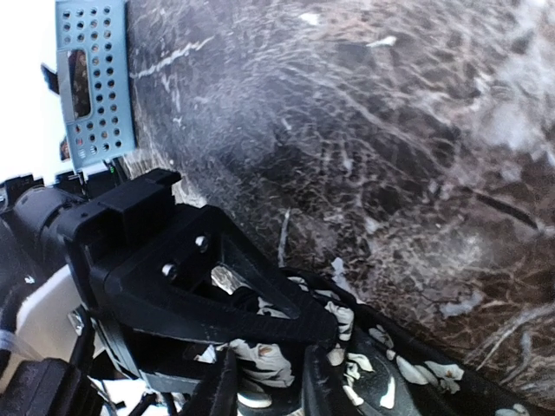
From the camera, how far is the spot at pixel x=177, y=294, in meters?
0.095 m.

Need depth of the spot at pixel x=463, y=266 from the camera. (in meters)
0.067 m.

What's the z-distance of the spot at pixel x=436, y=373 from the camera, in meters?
0.075 m.

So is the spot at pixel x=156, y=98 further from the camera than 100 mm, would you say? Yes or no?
Yes.

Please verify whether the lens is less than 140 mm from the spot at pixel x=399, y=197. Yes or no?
Yes.

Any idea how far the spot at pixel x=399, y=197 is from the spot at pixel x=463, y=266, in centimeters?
2.7 cm.

